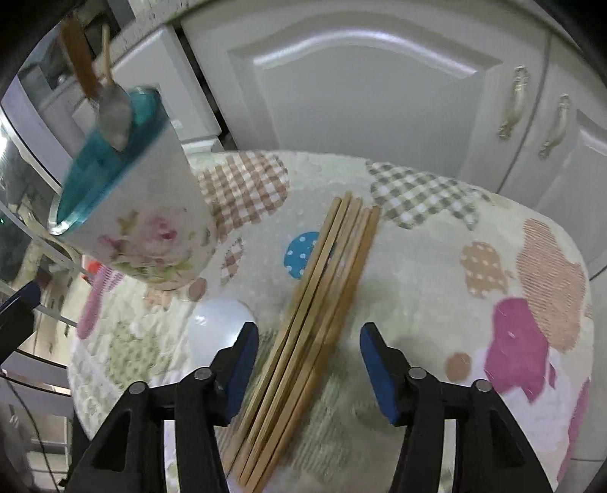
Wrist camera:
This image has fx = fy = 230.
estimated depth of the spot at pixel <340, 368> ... 135mm
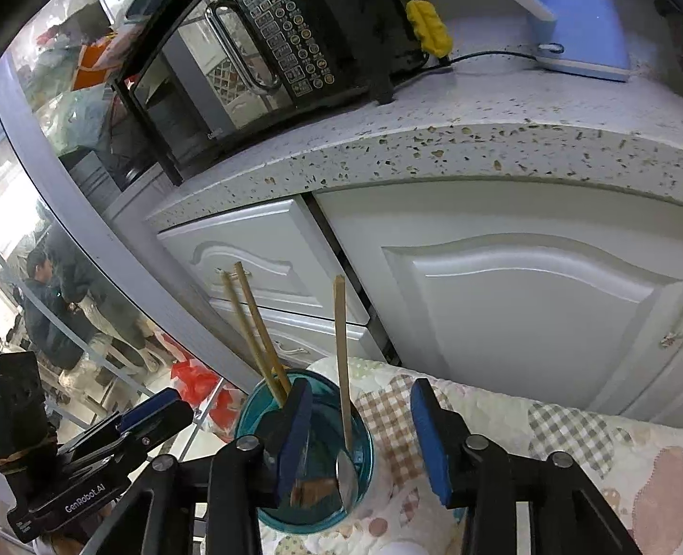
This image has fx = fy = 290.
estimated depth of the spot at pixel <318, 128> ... 295mm
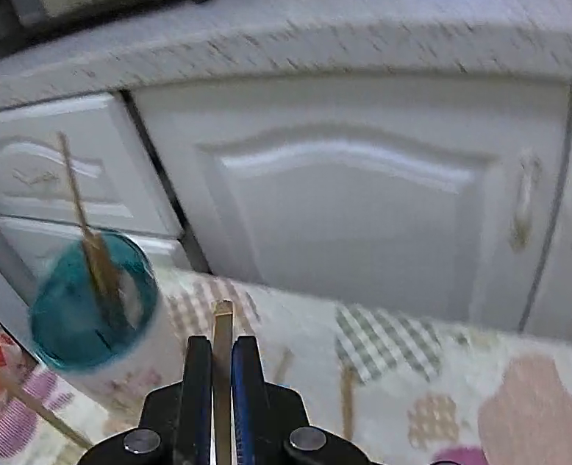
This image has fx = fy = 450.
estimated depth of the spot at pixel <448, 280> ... 494mm
